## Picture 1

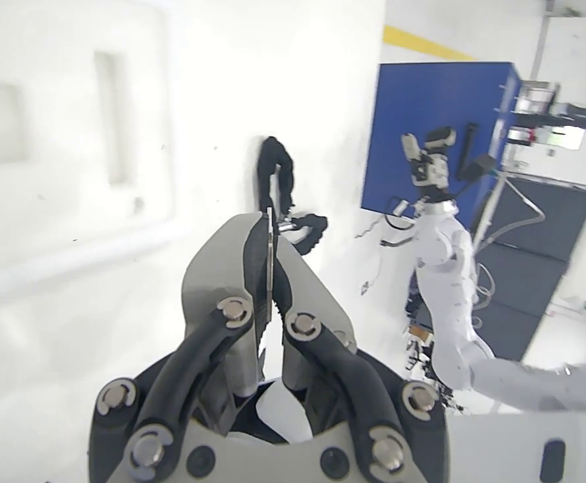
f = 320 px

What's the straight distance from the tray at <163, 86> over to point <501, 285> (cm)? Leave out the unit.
413.9
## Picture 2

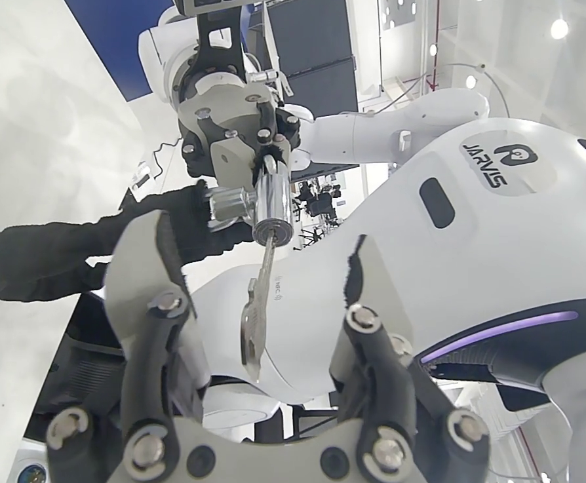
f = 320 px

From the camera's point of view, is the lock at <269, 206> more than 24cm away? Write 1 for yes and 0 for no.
0
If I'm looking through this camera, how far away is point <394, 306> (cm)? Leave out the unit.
10.3
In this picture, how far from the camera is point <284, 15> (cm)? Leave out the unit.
317.6
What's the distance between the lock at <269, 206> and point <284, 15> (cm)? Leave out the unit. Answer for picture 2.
382.5
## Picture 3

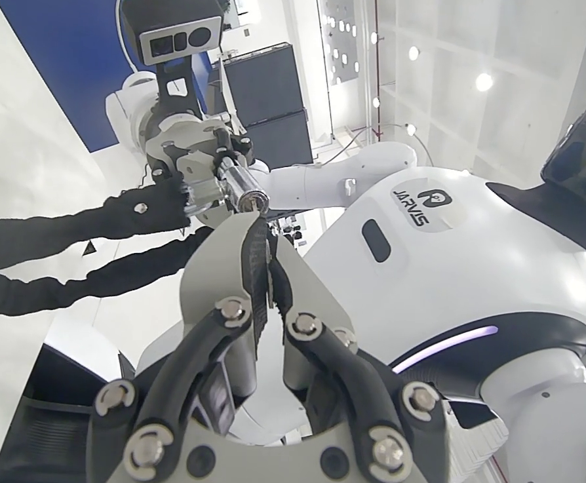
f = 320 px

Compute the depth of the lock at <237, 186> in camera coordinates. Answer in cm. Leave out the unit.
16.8
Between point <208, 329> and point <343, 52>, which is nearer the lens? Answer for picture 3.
point <208, 329>
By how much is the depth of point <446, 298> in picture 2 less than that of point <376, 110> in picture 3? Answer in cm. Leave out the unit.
644.0
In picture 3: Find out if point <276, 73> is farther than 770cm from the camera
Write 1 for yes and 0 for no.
0
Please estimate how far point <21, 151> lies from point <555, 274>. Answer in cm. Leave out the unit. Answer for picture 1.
420.2
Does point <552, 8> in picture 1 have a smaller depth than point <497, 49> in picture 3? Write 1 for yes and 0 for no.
0
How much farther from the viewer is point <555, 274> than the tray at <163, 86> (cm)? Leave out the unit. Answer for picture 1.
297.3
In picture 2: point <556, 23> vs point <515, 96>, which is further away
point <515, 96>
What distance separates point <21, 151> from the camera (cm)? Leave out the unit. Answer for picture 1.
19.9
